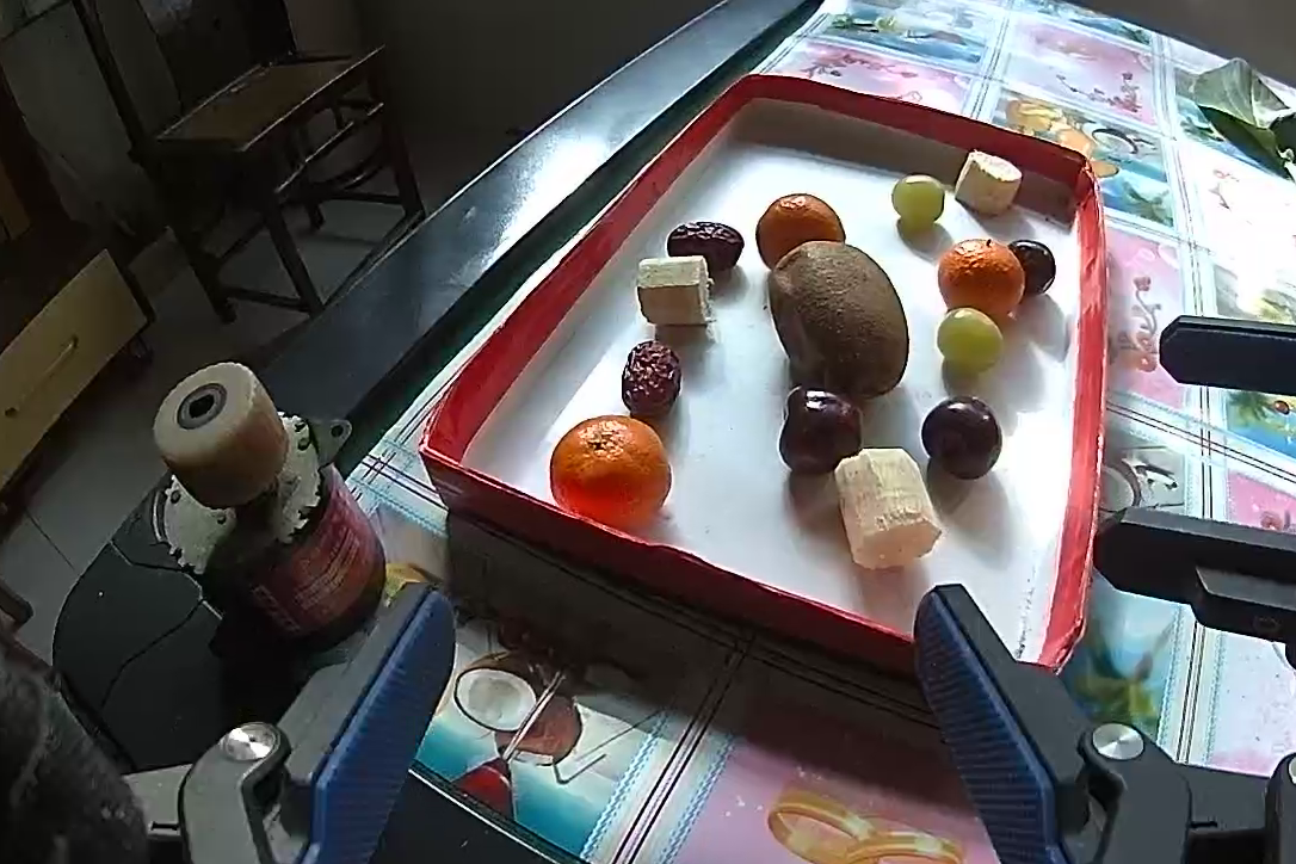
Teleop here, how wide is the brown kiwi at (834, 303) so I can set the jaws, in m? about 0.04 m
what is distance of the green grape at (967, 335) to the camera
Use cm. about 25 cm
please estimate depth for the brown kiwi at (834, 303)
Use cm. about 24 cm
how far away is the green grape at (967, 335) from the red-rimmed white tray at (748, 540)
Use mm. about 111 mm
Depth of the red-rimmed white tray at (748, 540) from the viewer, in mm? about 221 mm
